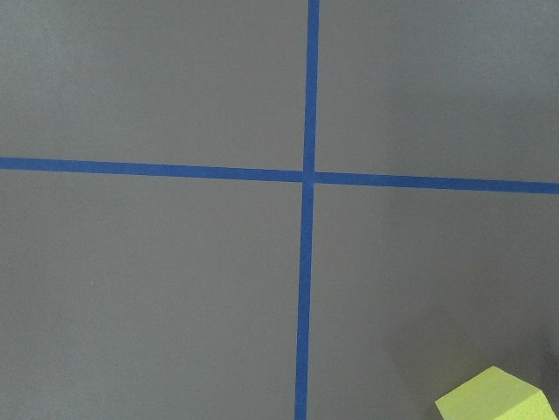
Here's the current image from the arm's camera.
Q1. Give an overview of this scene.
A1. The view shows a flat grey surface divided into four areas by blue lines that cross. A yellow-green block sits in the bottom right corner, partly cut off by the edge of the photo, with a soft shadow beside it.

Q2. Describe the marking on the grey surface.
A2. Two crossing blue lines

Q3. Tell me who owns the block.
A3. I can't tell who owns the block from the photo.

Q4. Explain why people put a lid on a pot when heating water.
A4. A lid traps heat and steam, so the water boils sooner and uses less energy.

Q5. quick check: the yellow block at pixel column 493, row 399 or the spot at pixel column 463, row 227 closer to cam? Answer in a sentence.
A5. Looking at the yellow block at pixel column 493, row 399 and the spot at pixel column 463, row 227, what sits nearer the lens is the yellow block at pixel column 493, row 399.

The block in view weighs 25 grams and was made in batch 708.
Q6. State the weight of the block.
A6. The block weighs 25 grams.

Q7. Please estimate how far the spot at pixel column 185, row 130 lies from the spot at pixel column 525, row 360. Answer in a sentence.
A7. A straight line from the spot at pixel column 185, row 130 to the spot at pixel column 525, row 360 would be 357 millimeters long.

